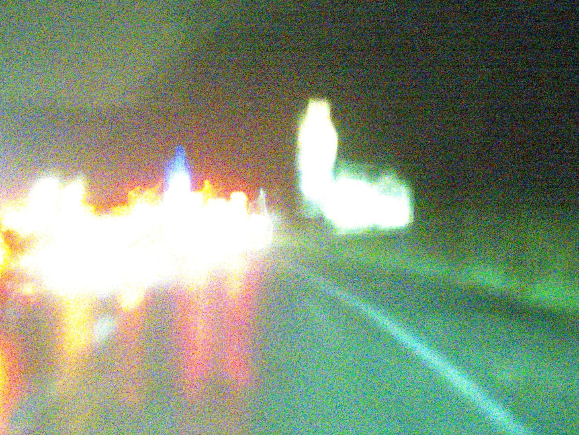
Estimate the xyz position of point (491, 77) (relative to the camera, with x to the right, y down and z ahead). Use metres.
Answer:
(7.36, -5.08, 50.26)

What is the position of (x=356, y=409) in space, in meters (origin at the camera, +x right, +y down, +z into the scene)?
(0.49, 1.41, 10.19)

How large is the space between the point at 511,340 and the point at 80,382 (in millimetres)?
5840

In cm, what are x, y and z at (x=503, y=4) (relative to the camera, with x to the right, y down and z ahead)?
(673, -665, 4336)

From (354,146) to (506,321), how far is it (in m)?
23.3

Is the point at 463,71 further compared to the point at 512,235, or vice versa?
the point at 463,71

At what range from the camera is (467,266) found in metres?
32.8

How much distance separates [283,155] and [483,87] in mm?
11828

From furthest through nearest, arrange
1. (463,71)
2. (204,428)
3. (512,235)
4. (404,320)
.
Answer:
(463,71) → (512,235) → (404,320) → (204,428)

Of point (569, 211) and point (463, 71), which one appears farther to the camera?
point (463, 71)

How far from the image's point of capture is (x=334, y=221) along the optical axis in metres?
39.1

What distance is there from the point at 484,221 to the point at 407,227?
5579 millimetres

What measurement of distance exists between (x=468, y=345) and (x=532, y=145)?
781 inches

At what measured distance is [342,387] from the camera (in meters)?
11.5

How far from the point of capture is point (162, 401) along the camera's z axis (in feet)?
34.2

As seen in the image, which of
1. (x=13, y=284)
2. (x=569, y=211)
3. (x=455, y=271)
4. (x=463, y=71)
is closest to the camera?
(x=13, y=284)

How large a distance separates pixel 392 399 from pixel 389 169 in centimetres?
2811

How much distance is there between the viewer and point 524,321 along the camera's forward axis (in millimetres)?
18657

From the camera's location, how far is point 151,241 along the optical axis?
3172 cm

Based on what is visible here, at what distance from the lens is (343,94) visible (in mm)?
41434

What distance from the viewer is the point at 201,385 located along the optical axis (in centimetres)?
1152

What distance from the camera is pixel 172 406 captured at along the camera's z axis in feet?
33.9

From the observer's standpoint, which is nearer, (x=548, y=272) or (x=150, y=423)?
(x=150, y=423)
